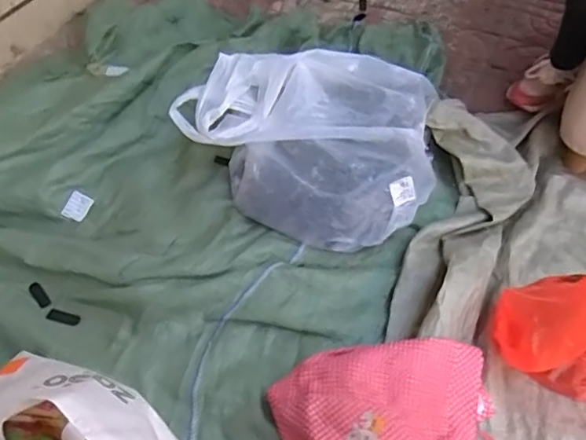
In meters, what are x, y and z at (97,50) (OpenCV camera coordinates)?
(-0.439, -0.381, 1.290)

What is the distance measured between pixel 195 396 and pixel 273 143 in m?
0.45

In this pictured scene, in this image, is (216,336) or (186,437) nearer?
(186,437)

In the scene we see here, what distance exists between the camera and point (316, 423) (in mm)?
711

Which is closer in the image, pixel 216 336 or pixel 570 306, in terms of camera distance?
pixel 570 306

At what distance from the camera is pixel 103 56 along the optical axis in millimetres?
1301

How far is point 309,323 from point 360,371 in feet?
0.47

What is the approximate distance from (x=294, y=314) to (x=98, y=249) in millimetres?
338

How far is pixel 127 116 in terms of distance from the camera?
115.4cm

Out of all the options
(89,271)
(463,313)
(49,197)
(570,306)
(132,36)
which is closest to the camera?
(570,306)

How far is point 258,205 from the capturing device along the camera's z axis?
1.00m

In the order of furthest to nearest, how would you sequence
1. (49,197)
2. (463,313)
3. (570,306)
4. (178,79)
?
(178,79)
(49,197)
(463,313)
(570,306)

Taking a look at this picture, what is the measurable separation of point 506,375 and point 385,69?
55.2 cm

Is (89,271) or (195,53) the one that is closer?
(89,271)

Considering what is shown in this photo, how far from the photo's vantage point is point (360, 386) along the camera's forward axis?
739mm

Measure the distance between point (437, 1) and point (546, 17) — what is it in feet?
0.84

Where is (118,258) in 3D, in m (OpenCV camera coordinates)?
(-0.284, 0.063, 0.932)

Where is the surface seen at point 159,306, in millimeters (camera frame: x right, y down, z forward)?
(-212, 136, 906)

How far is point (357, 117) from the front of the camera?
980 mm

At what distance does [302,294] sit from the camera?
90.5cm

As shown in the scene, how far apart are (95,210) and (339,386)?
1.901ft

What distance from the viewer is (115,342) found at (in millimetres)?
872

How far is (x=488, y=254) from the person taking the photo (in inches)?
34.51
